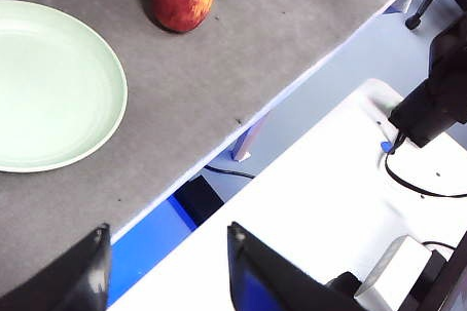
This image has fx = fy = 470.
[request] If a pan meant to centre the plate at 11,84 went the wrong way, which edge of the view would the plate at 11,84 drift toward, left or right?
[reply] Left.
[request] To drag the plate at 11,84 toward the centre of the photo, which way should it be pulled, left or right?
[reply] Right.
